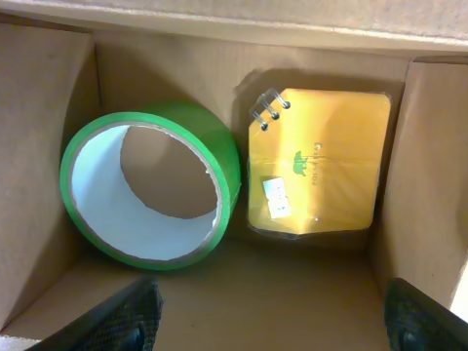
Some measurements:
A guess about which side of the yellow notepad the green tape roll is on turned out correct. Which side was guessed, right or left?
Answer: Left
Which of the two gets the smaller horizontal pixel coordinate, the green tape roll or the yellow notepad?
Answer: The green tape roll
In OpenGL-style texture coordinates with v = 0 at the bottom of the image, which has the greater v, the yellow notepad or the green tape roll?
Answer: The yellow notepad
Reading the picture as a north-up map, is the yellow notepad further north than the green tape roll?
Answer: Yes
